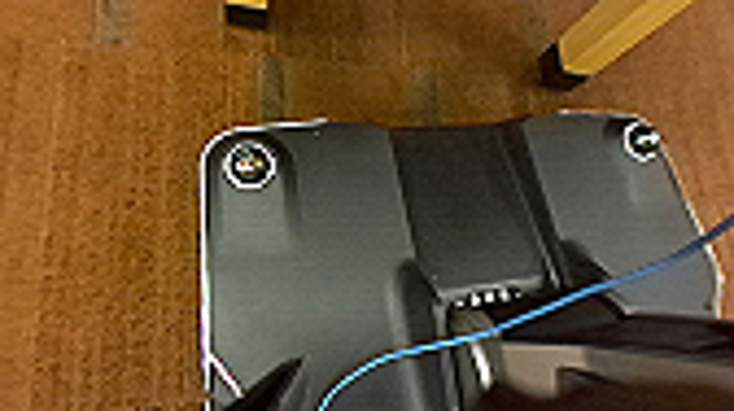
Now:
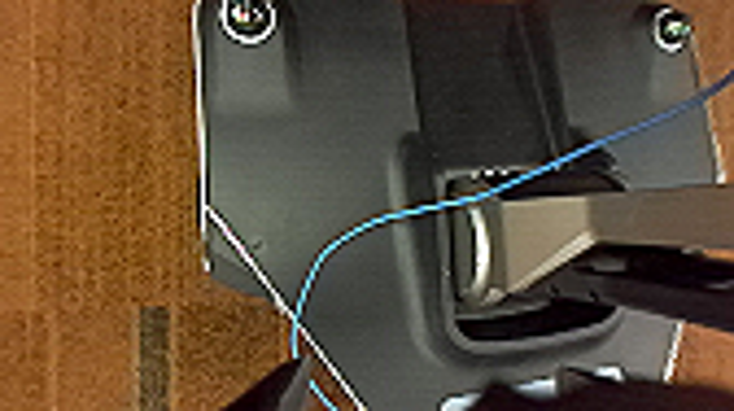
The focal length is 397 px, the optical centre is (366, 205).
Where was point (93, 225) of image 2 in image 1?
[95, 324]
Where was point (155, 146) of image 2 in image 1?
[159, 243]
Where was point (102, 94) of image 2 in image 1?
[112, 195]
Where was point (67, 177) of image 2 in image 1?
[72, 277]
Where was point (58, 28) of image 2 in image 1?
[76, 139]
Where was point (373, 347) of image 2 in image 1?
out of view
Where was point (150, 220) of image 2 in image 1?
[150, 316]
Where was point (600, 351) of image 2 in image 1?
out of view
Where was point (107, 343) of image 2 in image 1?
out of view
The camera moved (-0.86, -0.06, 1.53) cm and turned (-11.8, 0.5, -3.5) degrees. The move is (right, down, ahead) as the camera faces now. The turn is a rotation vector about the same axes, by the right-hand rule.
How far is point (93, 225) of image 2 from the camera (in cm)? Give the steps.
Same point in image 1: (95, 324)
Lens distortion: small
Without the rotation = (95, 324) rotated by (11.8, -0.5, 3.5) degrees = (95, 223)
Shift in x = 95 − 93 = 2 px, too small to triangulate
Depth ≈ 62.0 cm
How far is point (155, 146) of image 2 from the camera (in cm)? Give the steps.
Same point in image 1: (159, 243)
Lens distortion: small
Without the rotation = (159, 243) rotated by (11.8, -0.5, 3.5) degrees = (154, 148)
Shift in y = 148 − 146 = 2 px, too small to triangulate
Depth ≈ 64.1 cm
